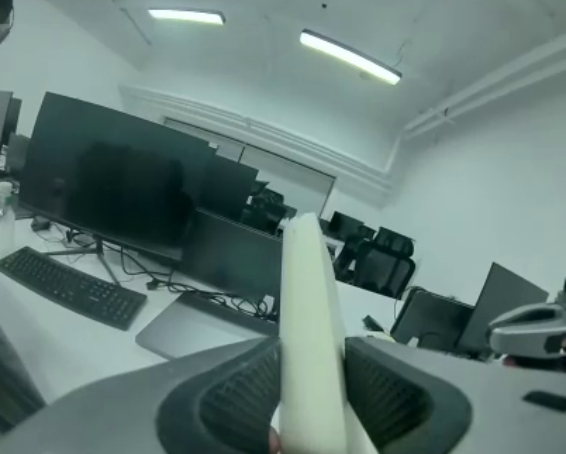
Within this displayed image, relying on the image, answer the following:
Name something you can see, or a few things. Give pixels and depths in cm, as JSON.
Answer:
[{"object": "case", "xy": [310, 334], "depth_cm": 10.4}]

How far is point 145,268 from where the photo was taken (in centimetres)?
69.9

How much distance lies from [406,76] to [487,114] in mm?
1229

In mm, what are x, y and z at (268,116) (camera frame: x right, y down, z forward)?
(-280, -1880, 3400)

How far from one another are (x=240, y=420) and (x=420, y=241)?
9.269 ft

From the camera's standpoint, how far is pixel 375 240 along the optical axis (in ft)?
5.069

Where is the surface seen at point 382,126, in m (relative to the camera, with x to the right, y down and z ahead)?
(1.647, -1.734, 3.162)

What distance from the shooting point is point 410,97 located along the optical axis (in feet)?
8.451

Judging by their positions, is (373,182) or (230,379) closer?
(230,379)

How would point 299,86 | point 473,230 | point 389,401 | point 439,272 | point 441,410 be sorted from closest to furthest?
point 441,410 → point 389,401 → point 473,230 → point 439,272 → point 299,86

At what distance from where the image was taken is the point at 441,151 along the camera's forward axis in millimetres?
2380

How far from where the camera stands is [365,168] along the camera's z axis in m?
3.302

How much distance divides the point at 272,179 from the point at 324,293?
13.294 feet

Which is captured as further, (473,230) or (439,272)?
(439,272)

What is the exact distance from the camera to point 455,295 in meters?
1.490

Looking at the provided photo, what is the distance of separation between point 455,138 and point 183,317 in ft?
10.768

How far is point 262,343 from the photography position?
101 millimetres

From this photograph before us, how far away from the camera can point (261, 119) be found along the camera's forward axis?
10.646ft
